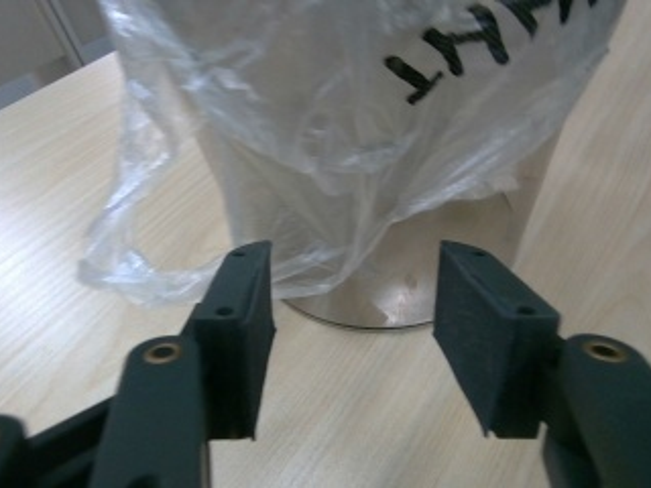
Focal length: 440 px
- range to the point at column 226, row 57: 9.8cm
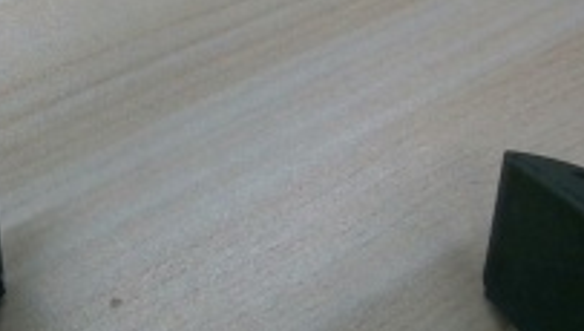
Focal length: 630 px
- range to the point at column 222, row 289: 10.2cm
